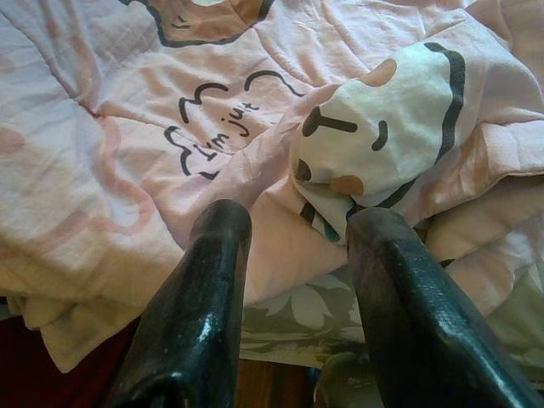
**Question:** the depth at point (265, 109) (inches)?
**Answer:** 11.6 inches.

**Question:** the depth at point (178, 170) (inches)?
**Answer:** 9.6 inches.

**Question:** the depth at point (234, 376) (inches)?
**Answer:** 2.5 inches.

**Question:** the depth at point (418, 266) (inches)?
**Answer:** 2.6 inches.

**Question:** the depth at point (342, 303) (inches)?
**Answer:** 10.9 inches.

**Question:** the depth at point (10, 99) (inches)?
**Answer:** 8.1 inches.

